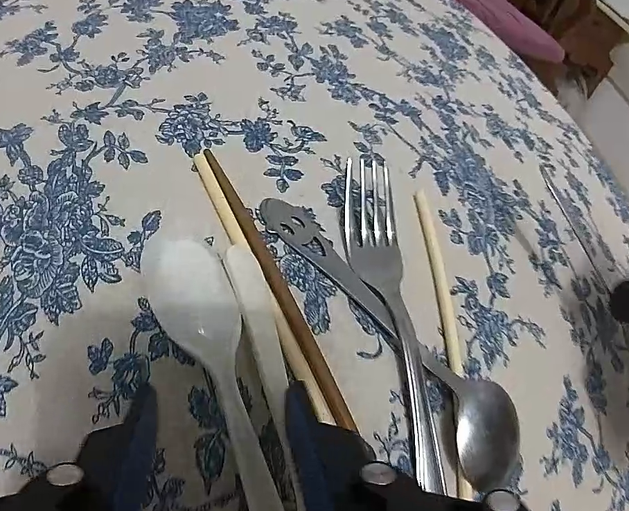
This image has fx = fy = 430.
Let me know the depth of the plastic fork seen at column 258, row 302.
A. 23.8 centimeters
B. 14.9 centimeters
B.
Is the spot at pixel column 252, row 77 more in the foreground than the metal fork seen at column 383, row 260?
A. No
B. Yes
A.
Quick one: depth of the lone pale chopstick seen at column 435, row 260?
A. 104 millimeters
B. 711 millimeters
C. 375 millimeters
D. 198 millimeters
D.
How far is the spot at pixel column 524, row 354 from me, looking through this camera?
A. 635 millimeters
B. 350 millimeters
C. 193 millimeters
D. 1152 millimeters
C.
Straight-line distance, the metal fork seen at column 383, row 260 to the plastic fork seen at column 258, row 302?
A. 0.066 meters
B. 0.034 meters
A.
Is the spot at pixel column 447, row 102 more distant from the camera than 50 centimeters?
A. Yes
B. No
B.
